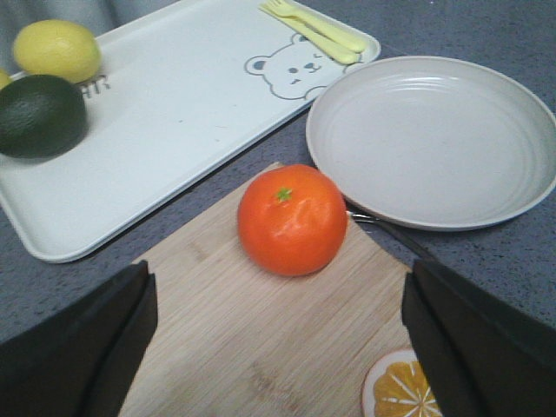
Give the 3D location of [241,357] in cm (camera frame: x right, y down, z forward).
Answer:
(-2.2, 9.8, 24.9)

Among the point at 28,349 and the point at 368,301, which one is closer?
the point at 28,349

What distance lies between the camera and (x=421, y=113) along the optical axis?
0.393m

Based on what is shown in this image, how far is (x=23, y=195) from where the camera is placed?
0.360 metres

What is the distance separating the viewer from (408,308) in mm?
111

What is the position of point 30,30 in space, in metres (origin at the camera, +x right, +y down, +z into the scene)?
(-0.240, -0.153, 0.415)

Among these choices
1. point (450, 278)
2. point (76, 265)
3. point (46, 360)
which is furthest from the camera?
point (76, 265)

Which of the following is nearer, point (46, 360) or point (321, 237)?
point (46, 360)

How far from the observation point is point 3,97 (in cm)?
34.9

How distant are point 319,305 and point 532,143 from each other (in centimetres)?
22.6

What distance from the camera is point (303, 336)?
10.02 inches

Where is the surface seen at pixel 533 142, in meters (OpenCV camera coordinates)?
(0.206, -0.037, 0.347)

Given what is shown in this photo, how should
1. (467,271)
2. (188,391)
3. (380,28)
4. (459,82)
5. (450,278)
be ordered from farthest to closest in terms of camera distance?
1. (380,28)
2. (459,82)
3. (467,271)
4. (188,391)
5. (450,278)

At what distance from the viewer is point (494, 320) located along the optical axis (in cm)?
7.7

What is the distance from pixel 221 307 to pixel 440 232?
16.6 centimetres

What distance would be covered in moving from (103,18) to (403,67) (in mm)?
368

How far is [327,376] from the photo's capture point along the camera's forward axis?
0.786 ft

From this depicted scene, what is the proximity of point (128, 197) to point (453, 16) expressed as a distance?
0.417 m

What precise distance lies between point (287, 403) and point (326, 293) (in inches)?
2.69

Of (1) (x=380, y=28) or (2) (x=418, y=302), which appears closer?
(2) (x=418, y=302)

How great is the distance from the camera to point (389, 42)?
47.8 cm

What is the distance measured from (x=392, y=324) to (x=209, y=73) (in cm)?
32.0

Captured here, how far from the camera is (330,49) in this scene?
1.505ft
